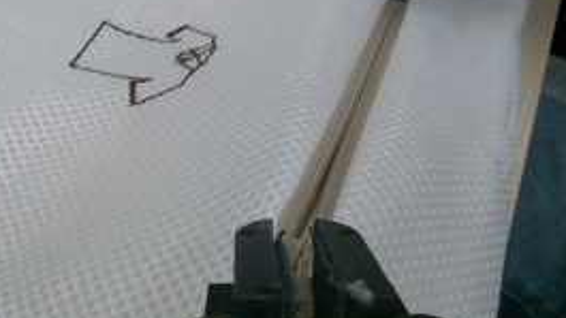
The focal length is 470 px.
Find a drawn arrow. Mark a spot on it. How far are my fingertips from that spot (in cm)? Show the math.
Where the fingertips would meet: pixel (295, 257), depth ≈ 11.4 cm
Drawn arrow: pixel (146, 60), depth ≈ 22.5 cm
Ahead = object depth - fingertip depth = 22.5 - 11.4 = 11.1 cm
Right of the fingertips ≈ -6.3 cm
Down from the fingertips ≈ -8.8 cm
Distance = sqrt(ahead^2 + right^2 + down^2) = sqrt(11.1^2 + (-6.3)^2 + (-8.8)^2) = 15.5 cm
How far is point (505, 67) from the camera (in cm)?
24.6
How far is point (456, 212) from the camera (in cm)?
19.6
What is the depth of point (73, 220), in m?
0.17
